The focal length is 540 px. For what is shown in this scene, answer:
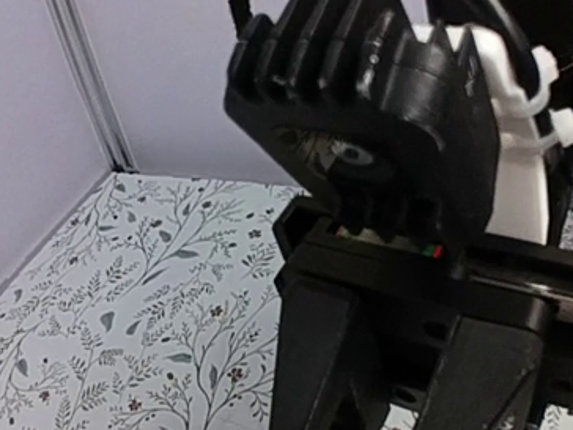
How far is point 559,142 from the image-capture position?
10.0cm

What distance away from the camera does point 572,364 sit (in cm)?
12.0

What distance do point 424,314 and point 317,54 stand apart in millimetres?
78

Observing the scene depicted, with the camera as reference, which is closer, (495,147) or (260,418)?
(495,147)

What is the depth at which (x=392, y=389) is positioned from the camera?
160 mm

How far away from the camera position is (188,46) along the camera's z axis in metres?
0.724

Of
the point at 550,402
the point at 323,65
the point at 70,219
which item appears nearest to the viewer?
the point at 323,65

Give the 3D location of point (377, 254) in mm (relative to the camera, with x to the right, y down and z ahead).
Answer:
(23, 10, 135)

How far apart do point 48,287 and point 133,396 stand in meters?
0.240

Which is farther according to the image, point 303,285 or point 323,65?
point 303,285

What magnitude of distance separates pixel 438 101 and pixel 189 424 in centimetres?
46.9

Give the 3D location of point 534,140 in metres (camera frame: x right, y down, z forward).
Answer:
(0.050, -0.015, 0.101)

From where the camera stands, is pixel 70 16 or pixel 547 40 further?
pixel 70 16

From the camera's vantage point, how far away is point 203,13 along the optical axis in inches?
26.80

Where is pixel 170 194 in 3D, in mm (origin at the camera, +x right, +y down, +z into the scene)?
(-170, -30, 778)

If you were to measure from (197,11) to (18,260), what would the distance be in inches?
17.14

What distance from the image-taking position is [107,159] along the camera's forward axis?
2.927 ft

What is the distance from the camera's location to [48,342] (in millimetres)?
581

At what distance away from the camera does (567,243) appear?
0.553 meters

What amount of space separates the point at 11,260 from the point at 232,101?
75.0cm

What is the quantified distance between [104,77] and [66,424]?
1.817 feet

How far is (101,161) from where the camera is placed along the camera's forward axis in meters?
0.880

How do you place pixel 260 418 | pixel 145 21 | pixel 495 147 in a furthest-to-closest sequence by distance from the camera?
pixel 145 21
pixel 260 418
pixel 495 147
